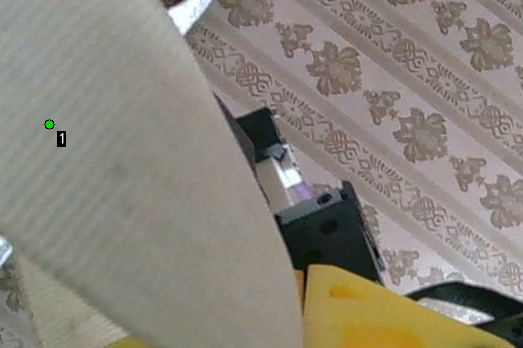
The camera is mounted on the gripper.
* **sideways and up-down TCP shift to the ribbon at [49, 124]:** 2.3 centimeters to the left, then 4.9 centimeters up.
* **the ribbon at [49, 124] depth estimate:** 4.8 centimeters.
